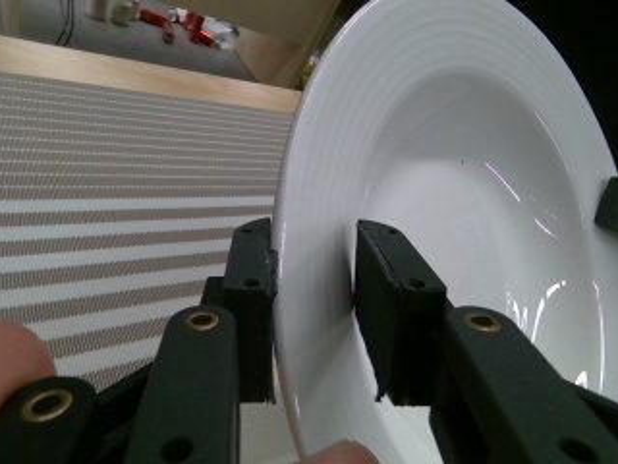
[request] Point (547, 87) closer than point (188, 89)? (Y/N)
[reply] Y
[request] What's the range from the camera to point (400, 244)?
[reply] About 0.090 meters
[request] How far off is point (261, 260) from whoever took this picture?
[reply] About 0.085 meters
[request] Tell me which of point (70, 289) and point (499, 109) is more distant from the lens.
[reply] Point (70, 289)
